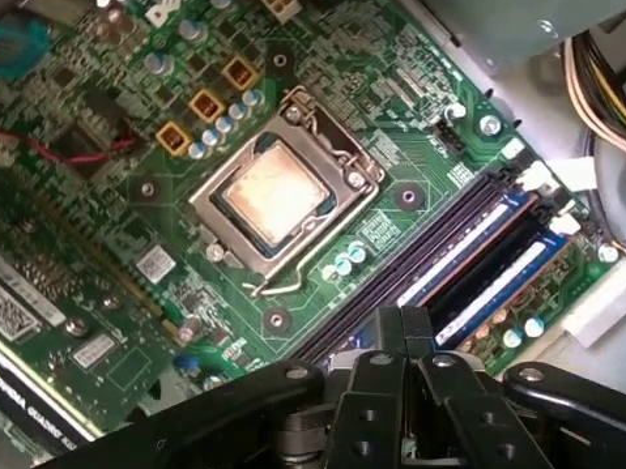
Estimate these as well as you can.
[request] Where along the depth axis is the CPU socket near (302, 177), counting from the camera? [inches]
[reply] About 8.1 inches
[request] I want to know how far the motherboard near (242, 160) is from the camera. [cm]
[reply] About 20.5 centimeters
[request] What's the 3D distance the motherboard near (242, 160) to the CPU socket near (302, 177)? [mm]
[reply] About 25 millimeters
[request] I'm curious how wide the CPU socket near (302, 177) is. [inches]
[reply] About 2.6 inches
